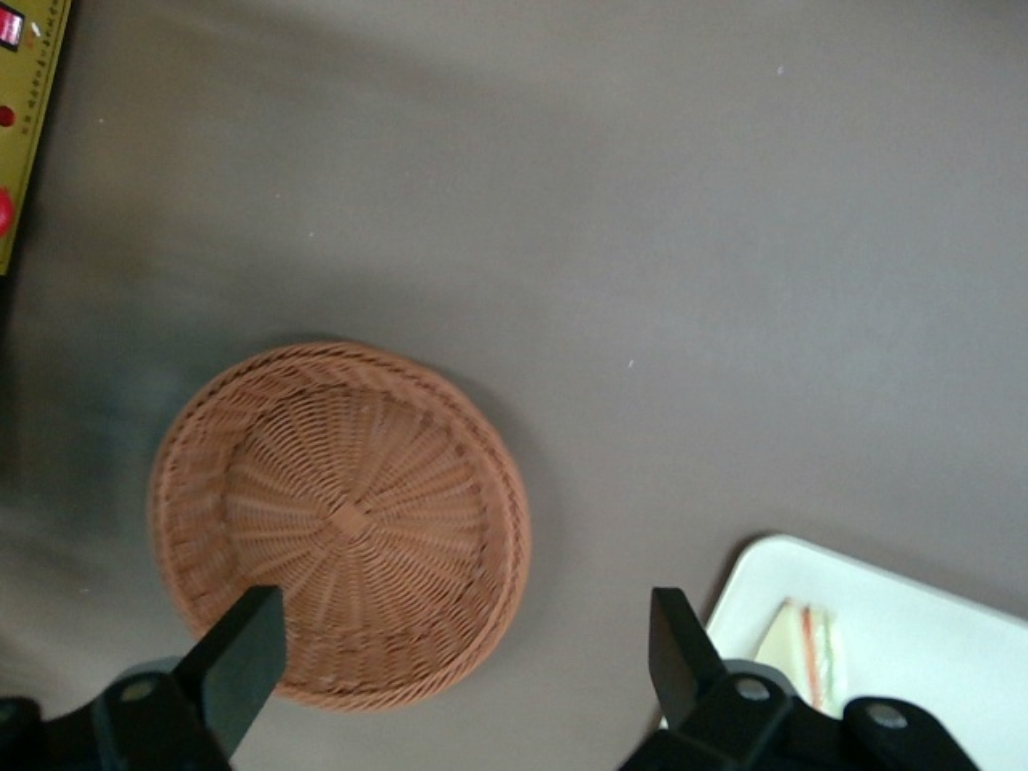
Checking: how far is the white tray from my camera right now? 20.1 inches or so.
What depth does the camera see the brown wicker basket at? Approximately 19.7 inches.
